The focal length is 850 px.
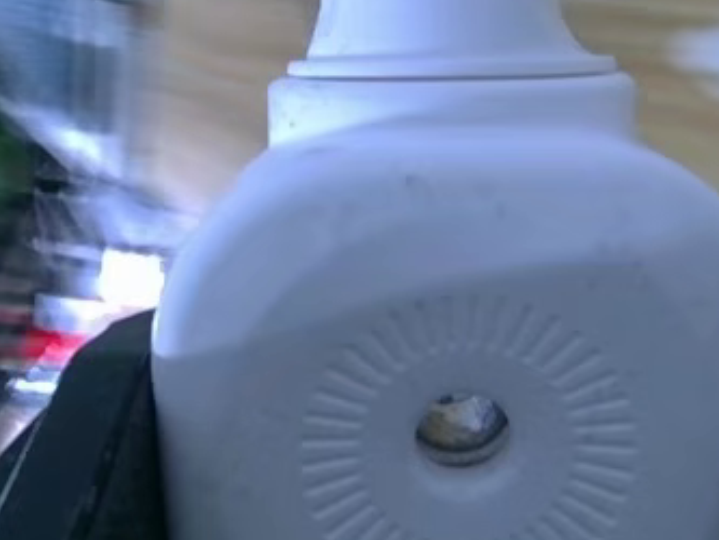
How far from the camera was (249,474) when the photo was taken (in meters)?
0.07

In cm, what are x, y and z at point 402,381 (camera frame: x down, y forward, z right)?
(1.0, 7.3, 0.4)

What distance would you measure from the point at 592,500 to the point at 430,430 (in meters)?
0.02

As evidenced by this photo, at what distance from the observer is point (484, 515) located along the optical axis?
7.8 centimetres

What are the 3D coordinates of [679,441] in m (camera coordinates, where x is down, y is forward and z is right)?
(0.015, 0.074, 0.028)

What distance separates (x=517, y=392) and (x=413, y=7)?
0.114 ft

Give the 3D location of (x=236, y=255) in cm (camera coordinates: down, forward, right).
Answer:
(-0.1, 7.0, -1.0)

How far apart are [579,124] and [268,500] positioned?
43 mm

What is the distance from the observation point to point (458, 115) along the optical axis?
0.07 m

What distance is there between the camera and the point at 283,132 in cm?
8.1

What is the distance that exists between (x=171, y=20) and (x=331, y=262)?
727 millimetres

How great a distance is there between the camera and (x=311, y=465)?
7.5cm

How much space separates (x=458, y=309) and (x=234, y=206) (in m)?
0.02

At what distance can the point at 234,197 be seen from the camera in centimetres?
7.3

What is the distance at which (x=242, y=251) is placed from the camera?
0.228 ft

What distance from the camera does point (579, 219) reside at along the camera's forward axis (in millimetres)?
69

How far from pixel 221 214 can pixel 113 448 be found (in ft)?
0.07

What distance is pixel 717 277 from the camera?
7.1 cm
